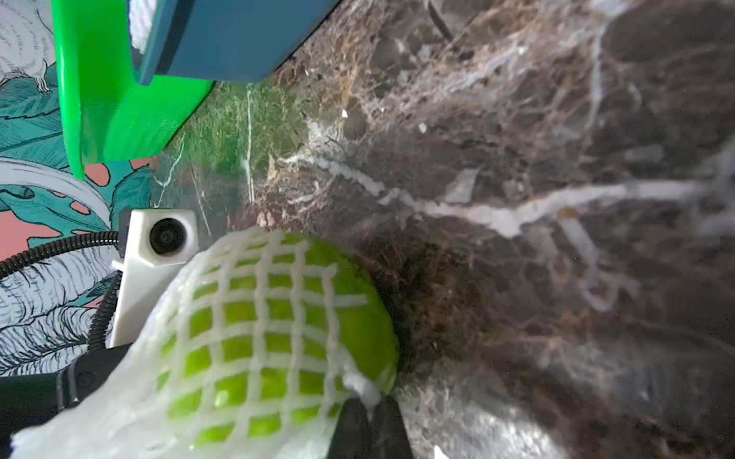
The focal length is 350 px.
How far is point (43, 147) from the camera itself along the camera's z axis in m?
0.558

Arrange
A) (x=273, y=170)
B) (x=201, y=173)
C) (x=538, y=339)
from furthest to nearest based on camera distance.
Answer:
1. (x=201, y=173)
2. (x=273, y=170)
3. (x=538, y=339)

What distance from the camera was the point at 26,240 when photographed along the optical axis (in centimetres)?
54.7

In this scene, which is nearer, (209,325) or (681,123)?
(681,123)

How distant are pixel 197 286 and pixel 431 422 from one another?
8.7cm

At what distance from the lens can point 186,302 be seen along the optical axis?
4.08 inches

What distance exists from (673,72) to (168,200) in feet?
1.745

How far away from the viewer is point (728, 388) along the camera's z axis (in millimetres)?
63

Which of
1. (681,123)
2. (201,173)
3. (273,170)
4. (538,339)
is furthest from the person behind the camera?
(201,173)

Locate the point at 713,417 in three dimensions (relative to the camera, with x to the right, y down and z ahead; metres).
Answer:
(0.063, 0.032, 0.065)

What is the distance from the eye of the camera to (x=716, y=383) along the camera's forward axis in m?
0.065

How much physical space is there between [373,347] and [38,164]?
2.333 feet

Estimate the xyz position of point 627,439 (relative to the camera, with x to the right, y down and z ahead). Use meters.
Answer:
(0.056, 0.042, 0.076)

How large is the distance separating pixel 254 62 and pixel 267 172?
6.2 centimetres

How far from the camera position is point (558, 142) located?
3.25 inches

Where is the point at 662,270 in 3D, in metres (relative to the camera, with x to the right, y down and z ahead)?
(0.058, 0.007, 0.069)

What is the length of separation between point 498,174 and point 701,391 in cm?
5.7

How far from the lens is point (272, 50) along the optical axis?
0.165 m

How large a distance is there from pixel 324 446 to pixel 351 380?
0.055 feet

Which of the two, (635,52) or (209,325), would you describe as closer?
(635,52)

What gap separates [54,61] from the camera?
1.856 ft

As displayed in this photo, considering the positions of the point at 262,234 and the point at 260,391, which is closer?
the point at 260,391

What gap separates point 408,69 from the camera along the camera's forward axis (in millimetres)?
118
